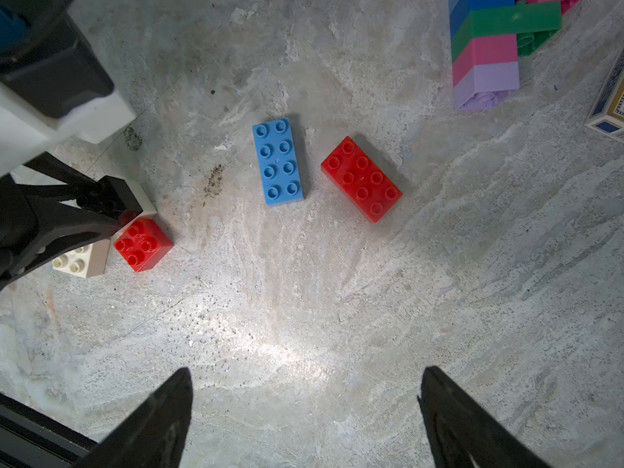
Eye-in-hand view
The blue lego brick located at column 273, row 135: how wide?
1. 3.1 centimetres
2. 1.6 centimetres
1.

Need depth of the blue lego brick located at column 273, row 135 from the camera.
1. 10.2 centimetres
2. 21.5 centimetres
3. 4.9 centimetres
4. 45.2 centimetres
2.

